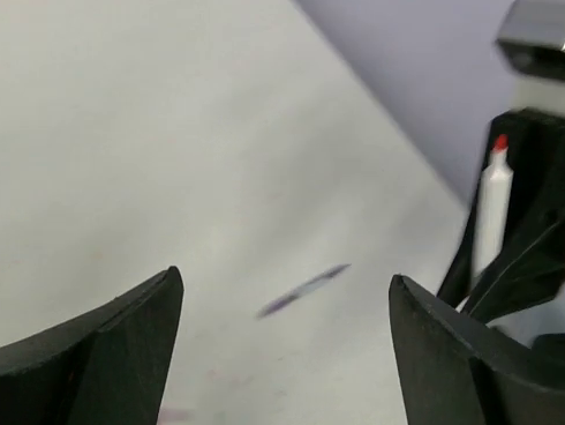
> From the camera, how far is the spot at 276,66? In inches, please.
25.7
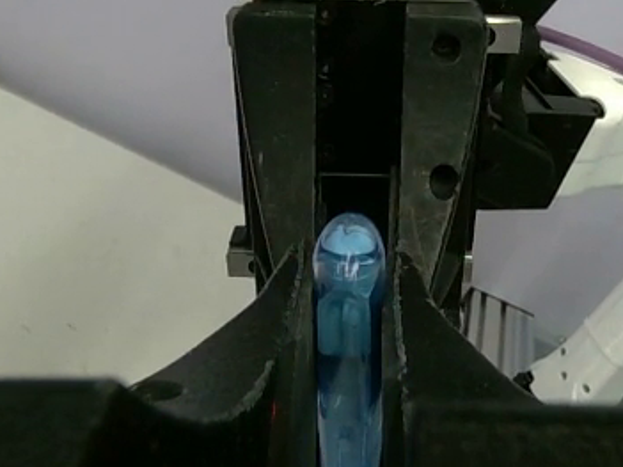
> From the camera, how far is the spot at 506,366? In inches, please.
32.4
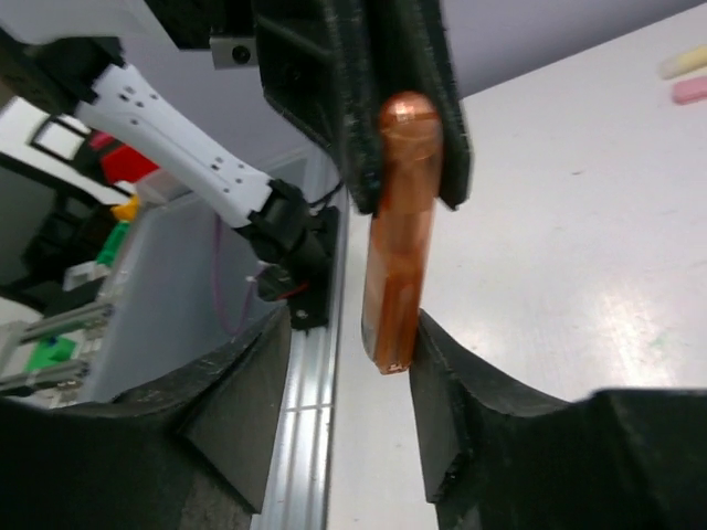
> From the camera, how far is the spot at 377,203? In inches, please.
3.8
